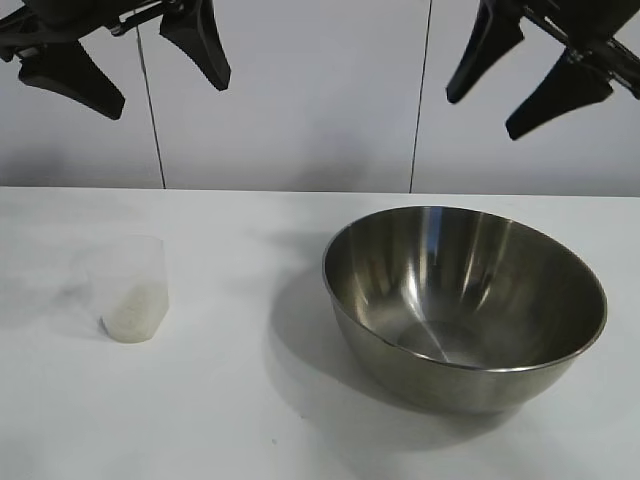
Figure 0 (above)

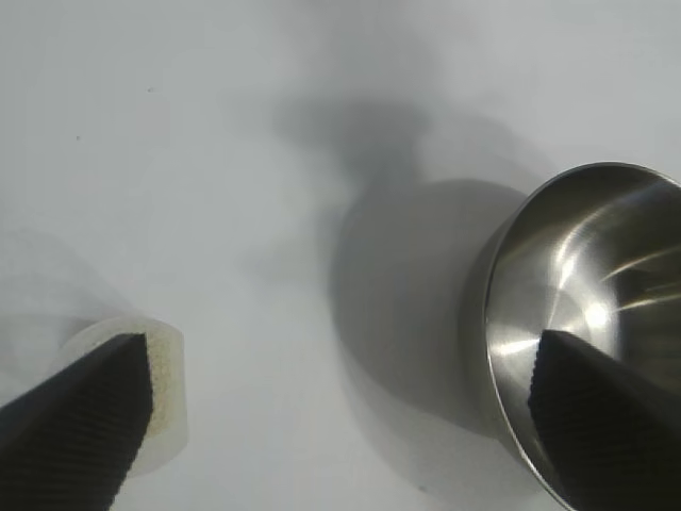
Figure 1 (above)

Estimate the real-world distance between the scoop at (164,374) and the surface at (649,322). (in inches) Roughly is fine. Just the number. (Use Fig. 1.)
12

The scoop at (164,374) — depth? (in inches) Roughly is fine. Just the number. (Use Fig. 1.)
13

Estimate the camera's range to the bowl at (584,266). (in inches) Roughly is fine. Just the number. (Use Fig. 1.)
15

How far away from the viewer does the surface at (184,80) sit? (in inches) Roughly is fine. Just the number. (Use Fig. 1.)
14

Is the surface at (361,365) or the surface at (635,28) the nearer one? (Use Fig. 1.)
surface at (361,365)

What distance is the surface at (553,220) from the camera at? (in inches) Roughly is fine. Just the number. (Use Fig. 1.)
14

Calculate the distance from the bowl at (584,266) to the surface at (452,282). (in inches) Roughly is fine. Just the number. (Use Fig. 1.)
4

